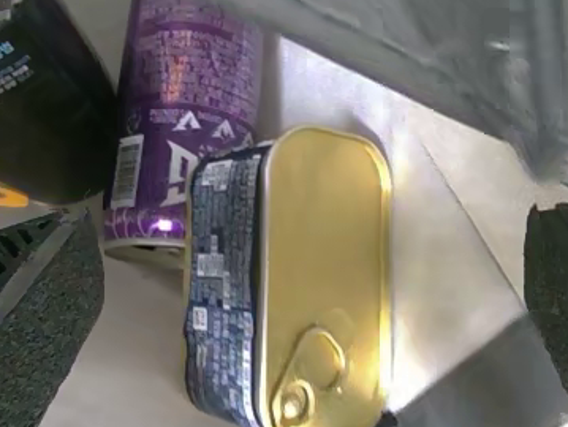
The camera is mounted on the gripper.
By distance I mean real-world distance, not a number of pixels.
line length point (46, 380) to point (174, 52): 167 millimeters
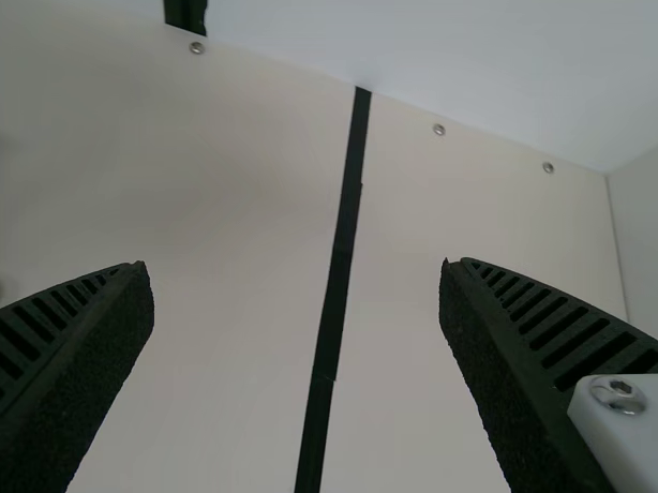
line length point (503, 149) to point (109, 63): 403 millimeters
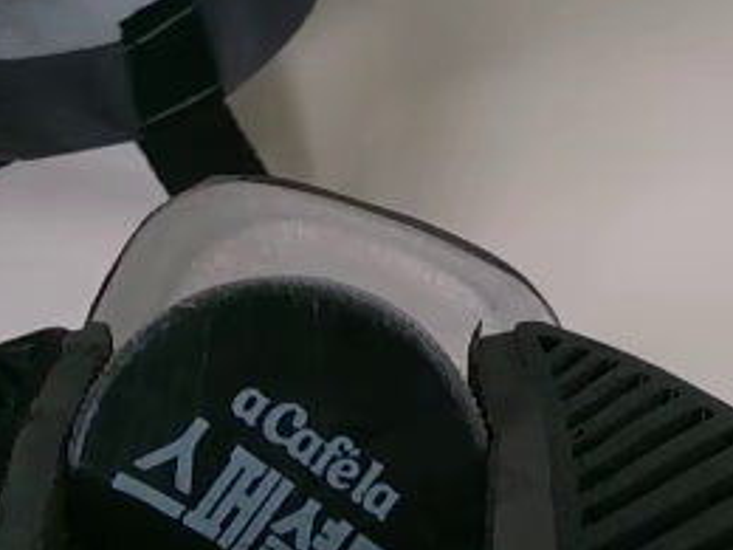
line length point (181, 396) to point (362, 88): 259 millimeters
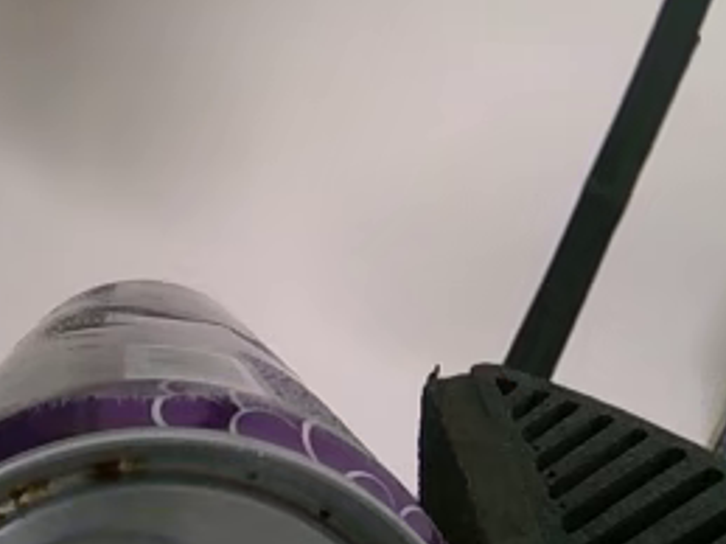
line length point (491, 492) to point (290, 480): 21 millimeters
